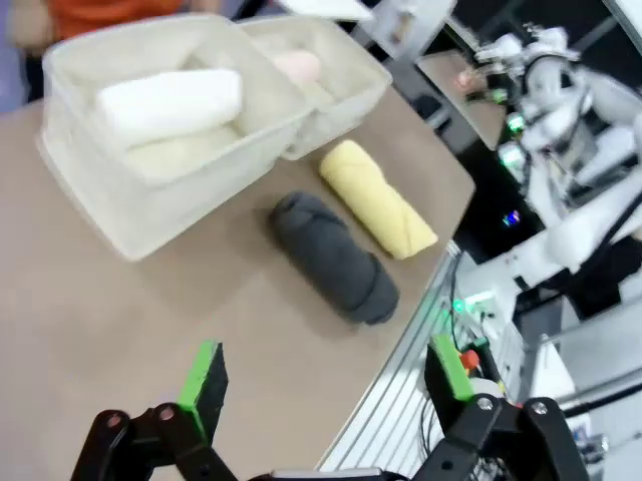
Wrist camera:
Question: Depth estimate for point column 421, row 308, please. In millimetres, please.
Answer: 826

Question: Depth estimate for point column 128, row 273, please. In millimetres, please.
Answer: 354

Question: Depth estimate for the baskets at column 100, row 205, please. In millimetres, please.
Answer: 330

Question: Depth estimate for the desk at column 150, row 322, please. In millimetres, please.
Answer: 346

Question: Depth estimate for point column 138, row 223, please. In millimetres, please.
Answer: 321

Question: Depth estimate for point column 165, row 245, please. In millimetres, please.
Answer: 394

